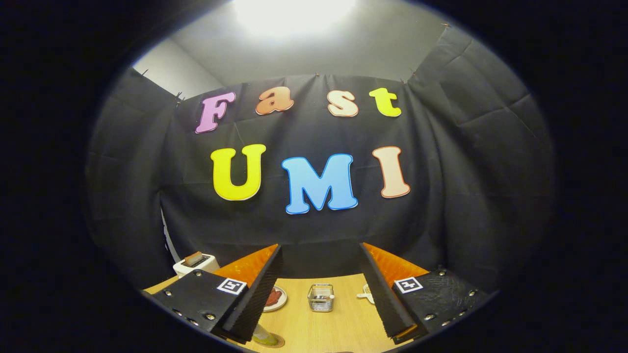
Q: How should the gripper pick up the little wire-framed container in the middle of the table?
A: Close the jaws gently on its opposite sides and lift it straight up, keeping it level so nothing inside spills.
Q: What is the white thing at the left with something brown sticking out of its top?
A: It looks like a toaster with a slice of bread in it.
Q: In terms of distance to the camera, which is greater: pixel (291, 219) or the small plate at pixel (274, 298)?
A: Pixel (291, 219)
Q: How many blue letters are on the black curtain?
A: Just one.
